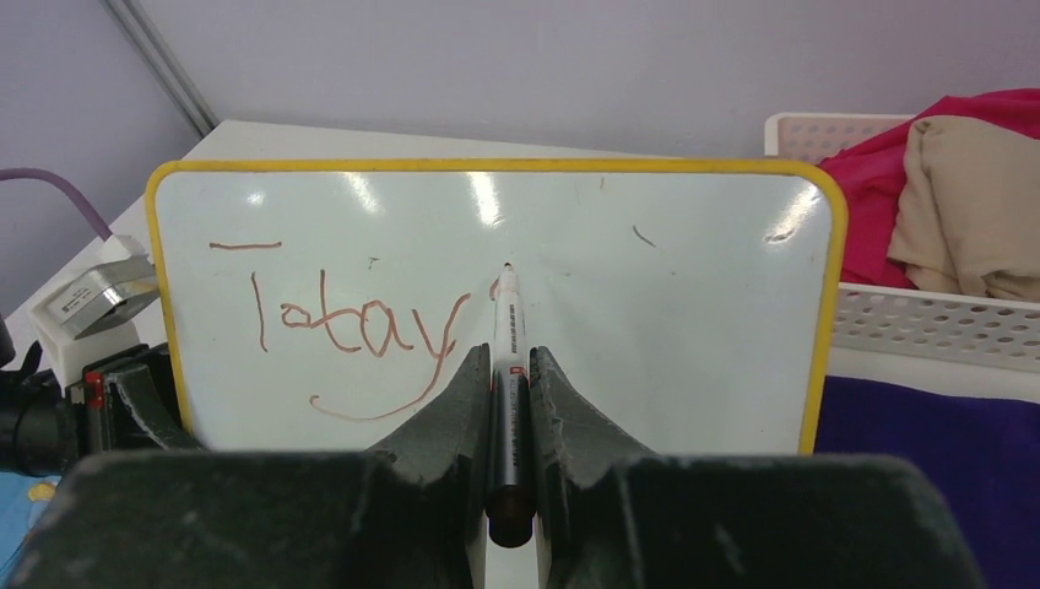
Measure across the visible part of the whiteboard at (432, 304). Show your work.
Real size ~ 34.8 cm
Edge pixels: (164, 303), (832, 307)
Apparent size = sqrt((832 - 164)**2 + (307 - 303)**2) = 668 px
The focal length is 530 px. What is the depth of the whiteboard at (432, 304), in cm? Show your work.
Distance from the camera = focal length * real size / apparent size = 530 * 34.8 / 668 = 27.6 cm
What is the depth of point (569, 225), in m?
0.244
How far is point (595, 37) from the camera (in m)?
0.544
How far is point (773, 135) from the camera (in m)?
0.474
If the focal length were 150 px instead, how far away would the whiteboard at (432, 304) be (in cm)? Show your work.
Distance from the camera = focal length * real size / apparent size = 150 * 34.8 / 668 = 7.8 cm
